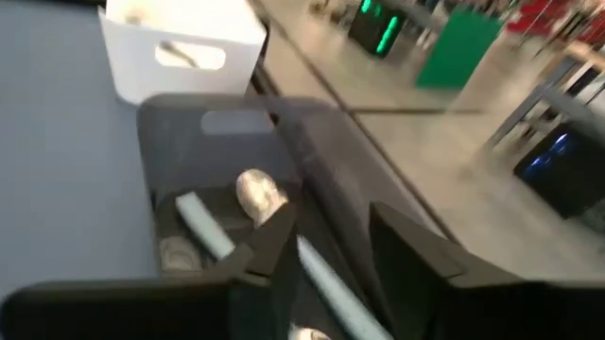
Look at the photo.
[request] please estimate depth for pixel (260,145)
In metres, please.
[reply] About 0.24 m from the camera.
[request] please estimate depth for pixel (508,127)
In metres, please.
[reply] About 2.56 m from the camera.
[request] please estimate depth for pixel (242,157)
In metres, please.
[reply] About 0.24 m from the camera.
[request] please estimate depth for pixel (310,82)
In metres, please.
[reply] About 2.33 m from the camera.
